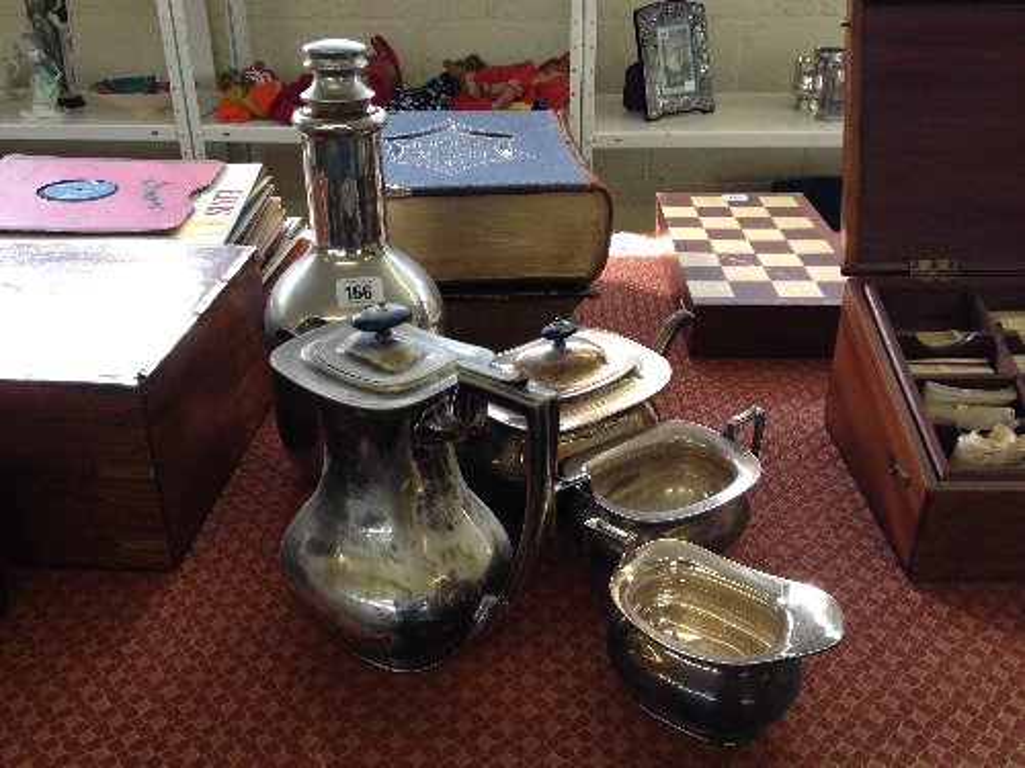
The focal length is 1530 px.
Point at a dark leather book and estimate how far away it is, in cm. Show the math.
Pixel: (495, 197)
Edge pixels: (384, 162), (609, 234)
Span in the image = sqrt((609 - 384)^2 + (234 - 162)^2) = 236 px
Actual span ≈ 22.4 cm
Depth = focal length * actual span / span in the image = 1530 * 22.4 / 236 = 145.2 cm
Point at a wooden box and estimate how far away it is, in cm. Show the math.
Pixel: (751, 273)
Edge pixels: (657, 201), (835, 334)
Span in the image = sqrt((835 - 657)^2 + (334 - 201)^2) = 222 px
Actual span ≈ 23.6 cm
Depth = focal length * actual span / span in the image = 1530 * 23.6 / 222 = 162.6 cm
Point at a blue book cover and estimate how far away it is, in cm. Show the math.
Pixel: (480, 154)
Edge pixels: (384, 150), (585, 162)
Span in the image = sqrt((585 - 384)^2 + (162 - 150)^2) = 201 px
Actual span ≈ 20.3 cm
Depth = focal length * actual span / span in the image = 1530 * 20.3 / 201 = 154.5 cm
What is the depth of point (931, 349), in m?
1.371
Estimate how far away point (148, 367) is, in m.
1.187
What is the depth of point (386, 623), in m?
1.083
